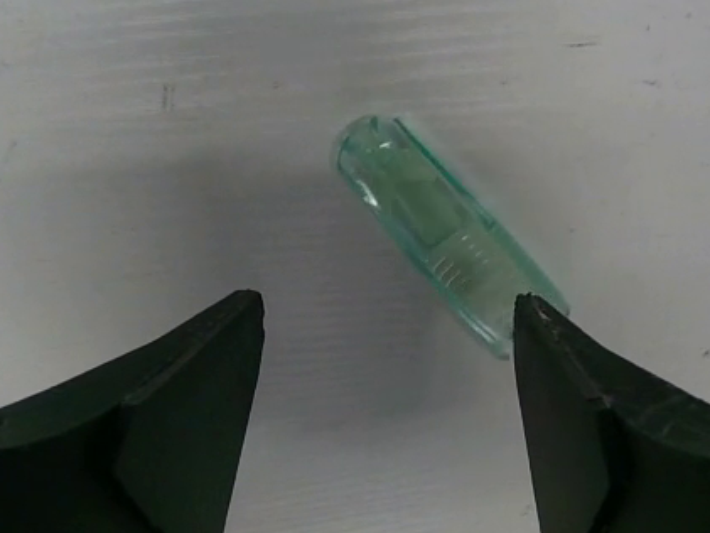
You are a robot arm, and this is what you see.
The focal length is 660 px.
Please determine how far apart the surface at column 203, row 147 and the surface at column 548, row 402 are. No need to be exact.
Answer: 4 in
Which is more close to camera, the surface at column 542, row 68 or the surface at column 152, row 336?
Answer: the surface at column 542, row 68
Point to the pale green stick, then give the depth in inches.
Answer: column 449, row 236, 7 in
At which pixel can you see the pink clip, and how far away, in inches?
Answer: This photo doesn't show any pink clip.
